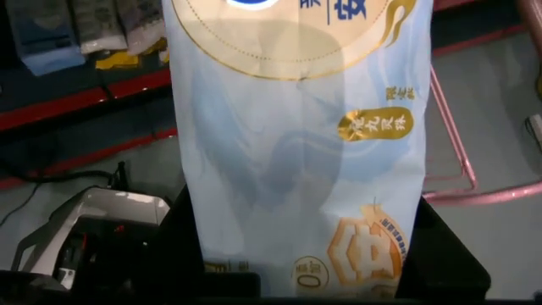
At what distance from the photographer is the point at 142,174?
1.18 meters

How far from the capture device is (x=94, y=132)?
1.06 metres

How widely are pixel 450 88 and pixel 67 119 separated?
167.5 cm

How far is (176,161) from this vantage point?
3.880 ft

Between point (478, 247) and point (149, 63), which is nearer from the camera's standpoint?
point (149, 63)

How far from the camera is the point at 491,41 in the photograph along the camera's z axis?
1.36 metres

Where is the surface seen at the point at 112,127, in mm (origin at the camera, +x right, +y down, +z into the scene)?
(-597, -96, 1069)

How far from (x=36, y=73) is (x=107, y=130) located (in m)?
0.43

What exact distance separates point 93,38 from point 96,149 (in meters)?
0.56

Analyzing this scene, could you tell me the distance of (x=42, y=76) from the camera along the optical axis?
667 millimetres

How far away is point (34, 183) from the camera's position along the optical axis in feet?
3.74

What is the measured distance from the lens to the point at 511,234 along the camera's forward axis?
1301 millimetres

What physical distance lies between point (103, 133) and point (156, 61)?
0.53 meters

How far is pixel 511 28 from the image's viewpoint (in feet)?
4.10

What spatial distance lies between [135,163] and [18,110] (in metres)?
0.52

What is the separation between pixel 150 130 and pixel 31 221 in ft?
2.06

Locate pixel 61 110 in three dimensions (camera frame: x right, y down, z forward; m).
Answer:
(-0.518, -0.105, 0.700)

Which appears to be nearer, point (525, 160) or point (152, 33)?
point (152, 33)

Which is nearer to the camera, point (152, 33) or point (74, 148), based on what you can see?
point (152, 33)

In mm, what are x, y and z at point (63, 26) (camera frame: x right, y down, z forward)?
(-468, -288, 639)

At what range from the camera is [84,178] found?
3.774ft
